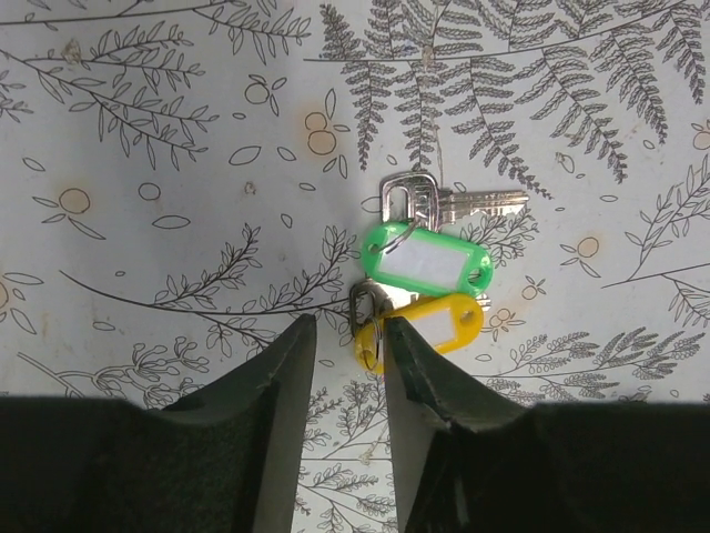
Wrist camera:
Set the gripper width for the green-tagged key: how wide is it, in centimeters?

2.2

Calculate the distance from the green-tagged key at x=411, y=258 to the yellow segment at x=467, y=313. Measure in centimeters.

3.0

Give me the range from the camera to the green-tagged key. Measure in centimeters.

14.8

